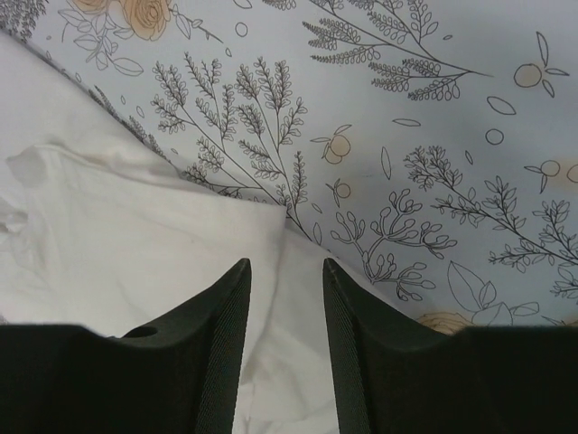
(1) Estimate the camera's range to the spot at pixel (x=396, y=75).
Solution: 5.6in
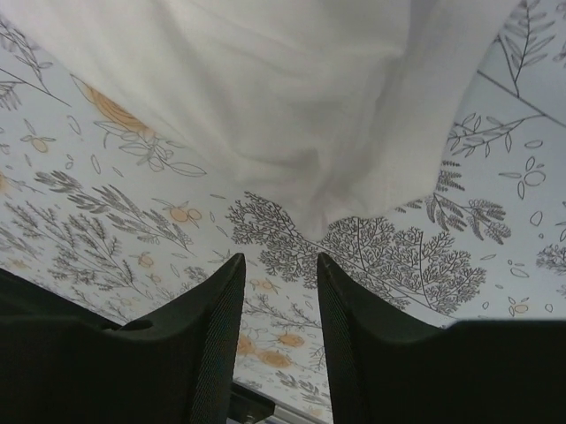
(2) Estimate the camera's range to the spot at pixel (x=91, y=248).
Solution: 10.1in
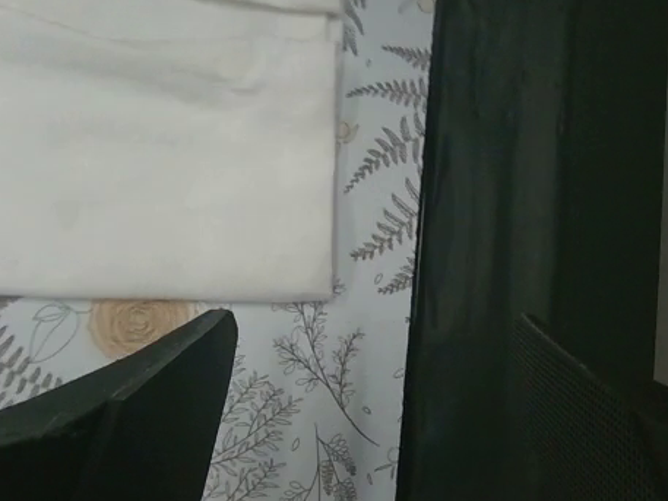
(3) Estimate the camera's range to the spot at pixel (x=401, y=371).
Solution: 10.0in
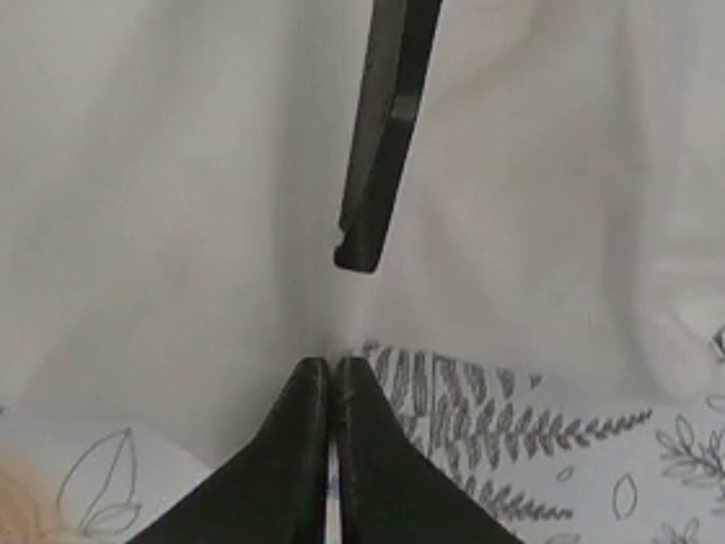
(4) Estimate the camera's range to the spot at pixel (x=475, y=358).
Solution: 8.1in
